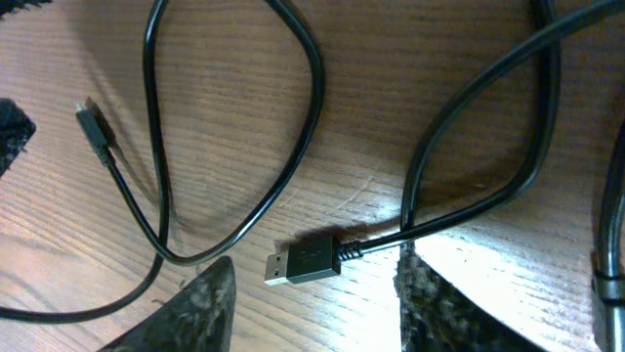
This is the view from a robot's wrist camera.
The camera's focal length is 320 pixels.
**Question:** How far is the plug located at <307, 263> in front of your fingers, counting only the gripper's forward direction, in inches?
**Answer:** Estimated 1 inch.

